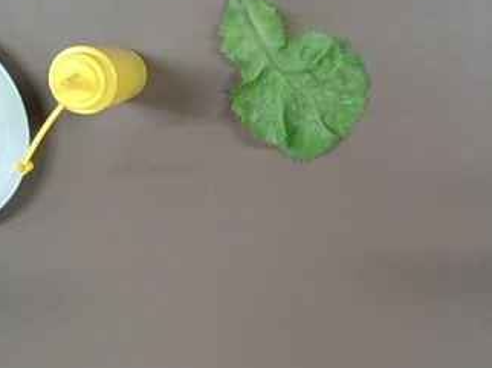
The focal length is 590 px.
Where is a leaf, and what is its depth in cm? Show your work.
Pixel: (301, 95)
Edges: (220, 36), (351, 126)
Span in pixels = √((351 − 220)² + (126 − 36)²) = 159 px
Real span ≈ 14.5 cm
Distance from the camera = focal length × real span ÷ span in pixels = 590 × 14.5 ÷ 159 = 53.8 cm
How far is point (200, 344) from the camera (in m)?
0.615
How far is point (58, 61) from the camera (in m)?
0.406
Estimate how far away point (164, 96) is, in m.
0.556
